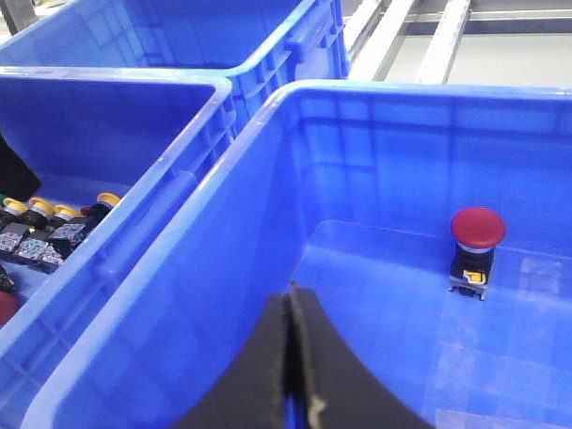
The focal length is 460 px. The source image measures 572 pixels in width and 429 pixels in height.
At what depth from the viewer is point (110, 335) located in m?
0.24

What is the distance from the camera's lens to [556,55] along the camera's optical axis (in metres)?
0.73

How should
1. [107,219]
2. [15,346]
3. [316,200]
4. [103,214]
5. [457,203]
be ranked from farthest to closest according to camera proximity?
[103,214]
[316,200]
[457,203]
[107,219]
[15,346]

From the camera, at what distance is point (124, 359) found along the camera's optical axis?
0.24m

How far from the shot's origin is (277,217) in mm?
388

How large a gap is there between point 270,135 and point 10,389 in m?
0.23

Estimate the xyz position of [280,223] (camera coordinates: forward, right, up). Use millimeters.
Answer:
(397, -4, -8)

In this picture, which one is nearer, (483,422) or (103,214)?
(483,422)

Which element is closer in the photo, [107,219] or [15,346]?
[15,346]

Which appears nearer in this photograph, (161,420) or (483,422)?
(161,420)

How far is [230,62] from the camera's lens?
0.76m

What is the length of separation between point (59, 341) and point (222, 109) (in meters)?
0.22

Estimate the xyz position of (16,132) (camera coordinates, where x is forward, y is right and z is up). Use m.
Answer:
(0.605, -0.351, 0.107)

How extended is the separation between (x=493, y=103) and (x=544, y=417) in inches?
8.29

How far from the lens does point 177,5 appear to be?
72.9cm

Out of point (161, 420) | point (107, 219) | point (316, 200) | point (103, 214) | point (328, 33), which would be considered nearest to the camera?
point (161, 420)

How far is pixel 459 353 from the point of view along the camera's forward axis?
34.7 cm

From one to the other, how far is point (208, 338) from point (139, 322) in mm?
72

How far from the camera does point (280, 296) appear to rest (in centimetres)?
11.0

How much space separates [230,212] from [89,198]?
0.34 metres

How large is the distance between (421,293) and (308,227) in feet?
0.40

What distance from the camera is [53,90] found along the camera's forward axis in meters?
0.51

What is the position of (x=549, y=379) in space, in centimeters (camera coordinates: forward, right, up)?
(32.2, 18.2, -11.4)
